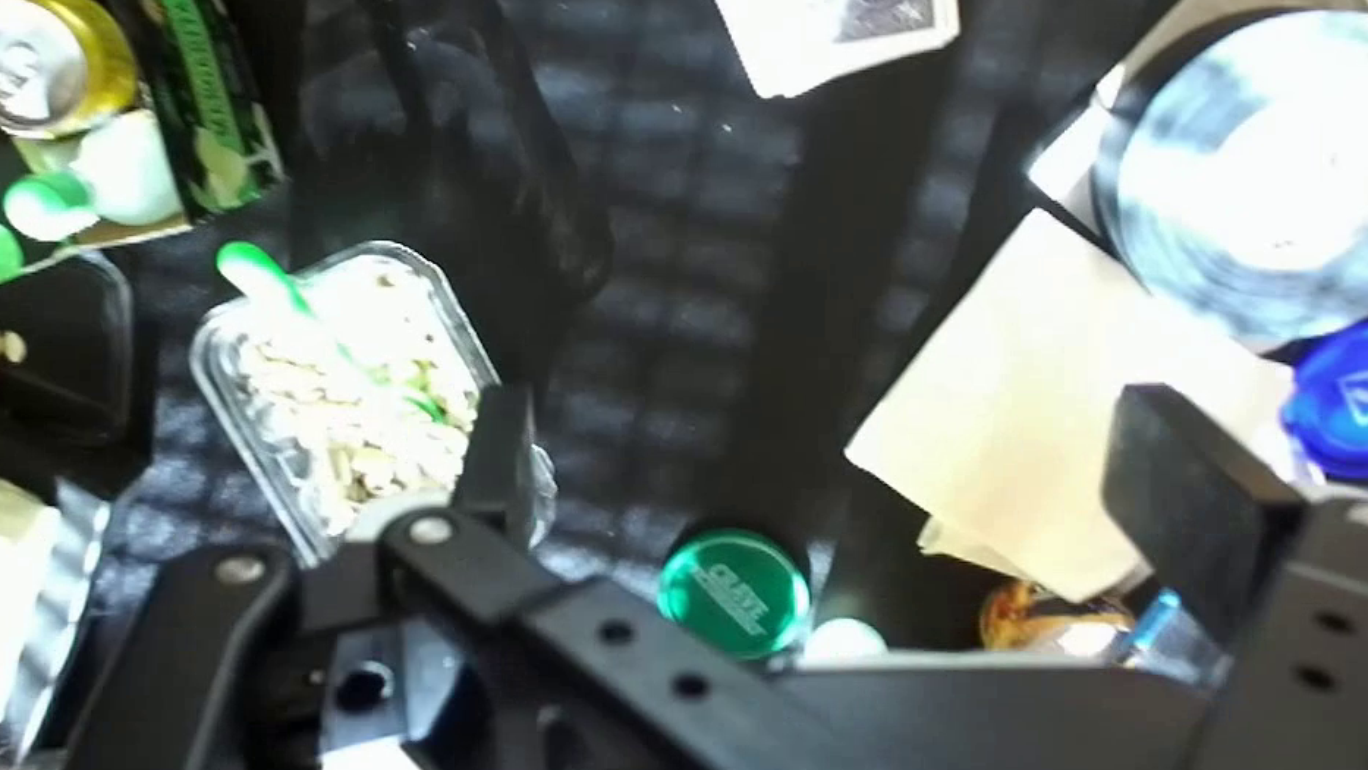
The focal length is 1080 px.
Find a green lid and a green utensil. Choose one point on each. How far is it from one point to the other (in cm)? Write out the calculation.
Green lid: at (732, 585), depth: about 62.9 cm
Green utensil: at (244, 263), depth: about 51.8 cm
Gap in the image plane: about 30.8 cm
Depth gap = 62.9 - 51.8 = 11.1 cm
Distance = sqrt(gap in the image plane^2 + depth gap^2) = sqrt(30.8^2 + 11.1^2) = 32.7 cm
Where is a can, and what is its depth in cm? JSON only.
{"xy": [41, 47], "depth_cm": 42.9}
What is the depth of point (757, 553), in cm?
62.1
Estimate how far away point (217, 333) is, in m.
0.56
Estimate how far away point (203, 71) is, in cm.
51.9
